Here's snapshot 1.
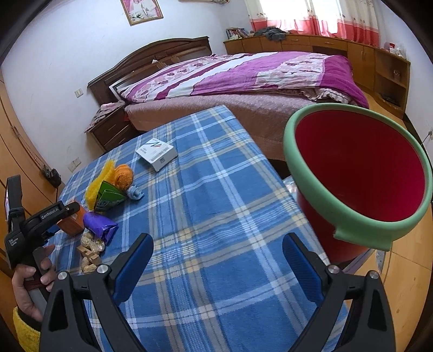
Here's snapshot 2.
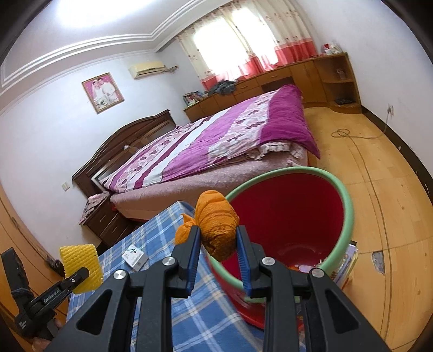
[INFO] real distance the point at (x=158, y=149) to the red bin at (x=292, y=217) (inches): 78.2
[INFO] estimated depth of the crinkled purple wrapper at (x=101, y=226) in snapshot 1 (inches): 7.4
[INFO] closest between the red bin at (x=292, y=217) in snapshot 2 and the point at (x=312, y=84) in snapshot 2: red bin at (x=292, y=217) in snapshot 2
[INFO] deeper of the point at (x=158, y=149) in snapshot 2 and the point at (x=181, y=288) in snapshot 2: point at (x=158, y=149) in snapshot 2
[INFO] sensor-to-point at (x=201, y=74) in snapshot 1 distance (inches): 47.1
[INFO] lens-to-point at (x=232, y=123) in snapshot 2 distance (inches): 47.2
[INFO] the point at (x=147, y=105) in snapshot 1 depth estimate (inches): 45.5
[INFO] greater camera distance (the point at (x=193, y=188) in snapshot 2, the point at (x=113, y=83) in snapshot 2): point at (x=113, y=83) in snapshot 2
